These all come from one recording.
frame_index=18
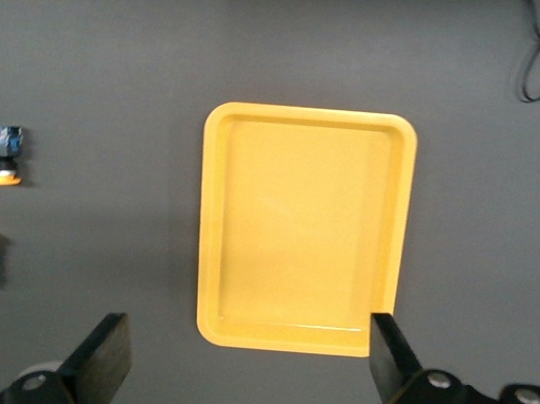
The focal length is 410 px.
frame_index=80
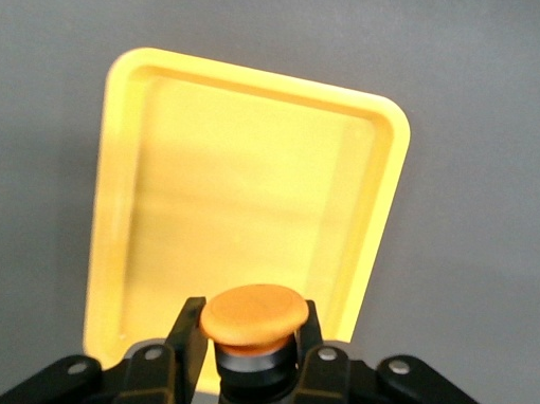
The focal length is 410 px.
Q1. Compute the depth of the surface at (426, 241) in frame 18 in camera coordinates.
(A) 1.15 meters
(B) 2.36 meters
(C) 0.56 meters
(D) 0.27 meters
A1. C

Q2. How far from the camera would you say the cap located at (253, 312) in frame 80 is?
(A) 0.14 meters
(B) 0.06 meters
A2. A

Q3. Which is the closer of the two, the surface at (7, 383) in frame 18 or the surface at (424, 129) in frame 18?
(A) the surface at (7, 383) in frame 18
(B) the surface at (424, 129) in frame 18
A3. B

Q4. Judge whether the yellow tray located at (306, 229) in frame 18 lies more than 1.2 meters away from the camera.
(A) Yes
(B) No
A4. B

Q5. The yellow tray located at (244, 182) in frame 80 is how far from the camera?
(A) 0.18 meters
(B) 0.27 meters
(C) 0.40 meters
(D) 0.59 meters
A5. C

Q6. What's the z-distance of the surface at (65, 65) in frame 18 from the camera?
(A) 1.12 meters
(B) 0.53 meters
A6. B

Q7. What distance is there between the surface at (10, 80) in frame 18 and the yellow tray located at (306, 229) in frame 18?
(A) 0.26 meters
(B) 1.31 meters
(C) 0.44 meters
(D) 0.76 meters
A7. C

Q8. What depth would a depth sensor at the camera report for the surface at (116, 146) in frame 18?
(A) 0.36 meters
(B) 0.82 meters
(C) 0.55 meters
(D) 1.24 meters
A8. C

